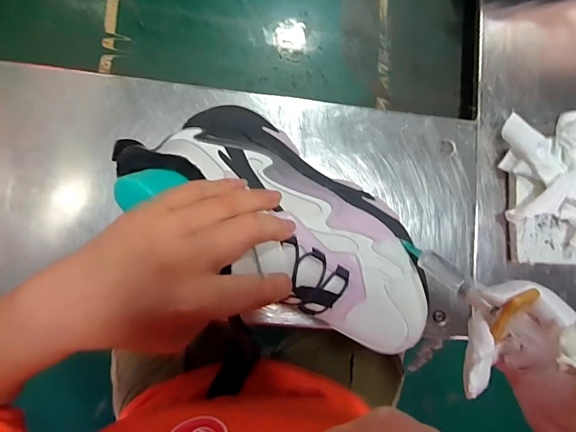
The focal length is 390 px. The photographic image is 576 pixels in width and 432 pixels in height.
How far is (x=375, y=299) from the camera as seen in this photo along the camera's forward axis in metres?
0.32

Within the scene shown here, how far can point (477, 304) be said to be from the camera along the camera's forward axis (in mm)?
282

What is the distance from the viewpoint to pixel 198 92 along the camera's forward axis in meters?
0.40

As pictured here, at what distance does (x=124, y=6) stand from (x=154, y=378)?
0.45 metres

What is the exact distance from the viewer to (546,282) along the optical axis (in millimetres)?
430

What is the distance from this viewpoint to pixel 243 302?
8.64 inches

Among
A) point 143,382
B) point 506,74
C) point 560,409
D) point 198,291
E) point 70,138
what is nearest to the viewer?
point 198,291

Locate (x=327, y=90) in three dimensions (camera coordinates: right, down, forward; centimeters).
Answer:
(4.5, -14.5, 45.4)

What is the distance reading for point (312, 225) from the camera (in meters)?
0.30

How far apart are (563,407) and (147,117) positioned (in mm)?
421

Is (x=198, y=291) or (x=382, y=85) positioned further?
(x=382, y=85)

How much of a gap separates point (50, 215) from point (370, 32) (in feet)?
1.31

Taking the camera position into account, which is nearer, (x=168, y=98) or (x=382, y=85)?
(x=168, y=98)

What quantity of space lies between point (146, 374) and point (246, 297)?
1.228 feet

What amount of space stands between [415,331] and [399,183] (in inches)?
6.36

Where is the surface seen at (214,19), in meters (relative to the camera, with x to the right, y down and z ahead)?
(-0.083, -0.223, 0.447)

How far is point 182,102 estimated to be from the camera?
40.0 centimetres

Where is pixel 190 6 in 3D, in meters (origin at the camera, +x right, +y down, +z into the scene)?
(-0.110, -0.237, 0.445)

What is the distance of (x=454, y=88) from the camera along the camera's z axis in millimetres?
481

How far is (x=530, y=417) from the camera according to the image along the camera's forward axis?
29.8cm

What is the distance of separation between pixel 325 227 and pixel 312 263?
3.1 cm

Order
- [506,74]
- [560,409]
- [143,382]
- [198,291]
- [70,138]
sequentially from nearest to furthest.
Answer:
[198,291] → [560,409] → [70,138] → [506,74] → [143,382]

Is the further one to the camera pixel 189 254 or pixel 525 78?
pixel 525 78
